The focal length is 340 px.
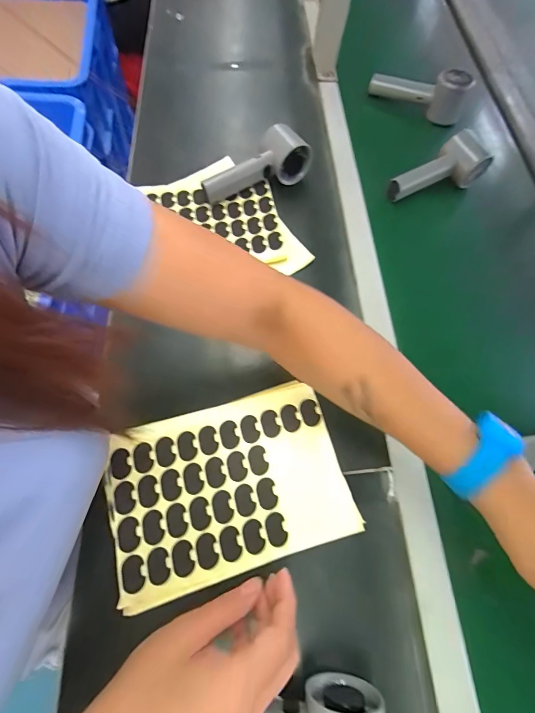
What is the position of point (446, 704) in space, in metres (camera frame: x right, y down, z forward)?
(0.144, 0.280, 0.269)

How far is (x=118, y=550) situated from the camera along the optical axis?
0.996ft

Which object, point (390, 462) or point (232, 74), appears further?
point (232, 74)

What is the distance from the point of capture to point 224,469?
1.098 feet

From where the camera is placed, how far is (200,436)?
1.140 feet

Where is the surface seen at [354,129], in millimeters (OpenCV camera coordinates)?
(174, -455, 671)

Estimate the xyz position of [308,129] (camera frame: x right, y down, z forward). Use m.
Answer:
(0.068, -0.376, 0.555)

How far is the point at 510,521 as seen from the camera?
0.22 metres

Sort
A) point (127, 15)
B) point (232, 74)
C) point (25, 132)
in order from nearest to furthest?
point (25, 132) → point (232, 74) → point (127, 15)

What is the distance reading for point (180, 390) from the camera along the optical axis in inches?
16.70

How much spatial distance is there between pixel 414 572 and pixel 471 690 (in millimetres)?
88

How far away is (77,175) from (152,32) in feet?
2.42

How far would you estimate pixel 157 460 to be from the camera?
13.21 inches

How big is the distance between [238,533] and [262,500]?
0.119 ft

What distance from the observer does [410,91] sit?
0.57m

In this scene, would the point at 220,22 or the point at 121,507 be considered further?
the point at 220,22

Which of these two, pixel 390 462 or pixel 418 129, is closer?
pixel 390 462

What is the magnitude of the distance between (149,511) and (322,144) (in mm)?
578

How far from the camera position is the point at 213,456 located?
33.9 cm

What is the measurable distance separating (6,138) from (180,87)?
65.7cm

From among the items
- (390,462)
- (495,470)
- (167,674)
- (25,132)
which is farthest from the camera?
(390,462)

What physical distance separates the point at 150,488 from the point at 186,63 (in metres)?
0.77

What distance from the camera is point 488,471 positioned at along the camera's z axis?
21.9cm
